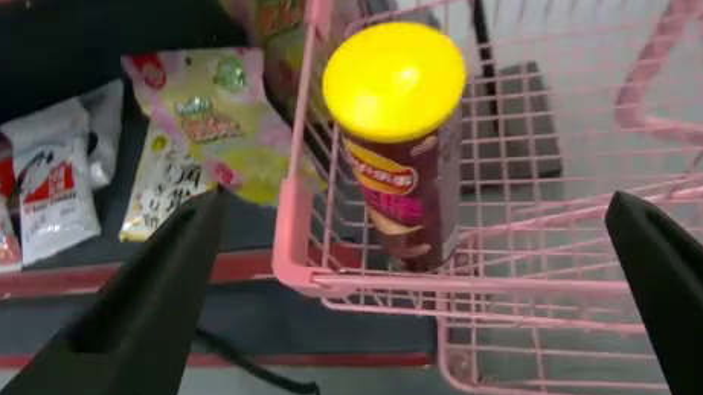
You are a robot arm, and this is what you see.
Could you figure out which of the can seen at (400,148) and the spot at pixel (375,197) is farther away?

The farther one is the spot at pixel (375,197).

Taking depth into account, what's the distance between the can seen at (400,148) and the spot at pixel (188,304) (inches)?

Approximately 6.6 inches.

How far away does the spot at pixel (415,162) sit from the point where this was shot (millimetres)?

Depth: 266 millimetres.

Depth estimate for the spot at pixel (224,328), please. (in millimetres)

Roughly 1047 millimetres.

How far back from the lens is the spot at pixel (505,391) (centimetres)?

Looks like 79.6 centimetres.

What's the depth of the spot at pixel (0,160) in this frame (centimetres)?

Looks like 79.7 centimetres.

